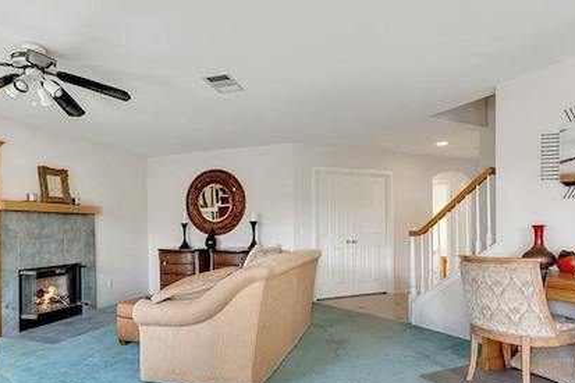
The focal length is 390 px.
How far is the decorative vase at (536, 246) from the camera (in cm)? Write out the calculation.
Endpoints: (541, 223), (541, 268)
Actual size ≈ 34.2 cm
Size in the image = 268 - 223 = 45 px
Distance = focal length × actual size / size in the image = 390 × 34.2 / 45 = 296.4 cm
